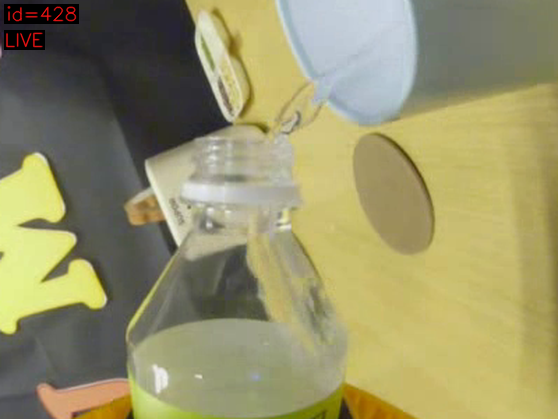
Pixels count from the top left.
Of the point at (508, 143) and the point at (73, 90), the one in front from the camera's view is the point at (508, 143).
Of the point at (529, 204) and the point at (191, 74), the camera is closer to the point at (529, 204).
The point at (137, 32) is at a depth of 743 mm.
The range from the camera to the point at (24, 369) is 838 mm.
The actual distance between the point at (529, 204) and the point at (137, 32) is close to 751 mm.
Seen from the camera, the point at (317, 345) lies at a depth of 104 mm.
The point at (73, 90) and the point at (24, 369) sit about 708 mm from each other.
